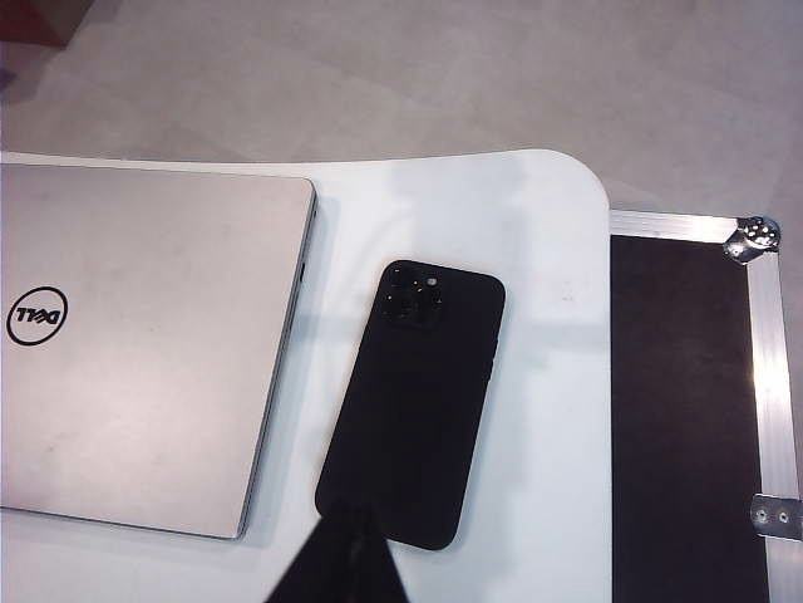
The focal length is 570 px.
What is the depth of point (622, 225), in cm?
57.5
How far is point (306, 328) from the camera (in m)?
0.365
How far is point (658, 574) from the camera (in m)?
0.442
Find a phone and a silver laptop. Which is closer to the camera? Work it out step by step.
Phone: at (399, 452), depth ≈ 31.9 cm
Silver laptop: at (152, 282), depth ≈ 36.7 cm
Comparison: 31.9 < 36.7
Answer: phone
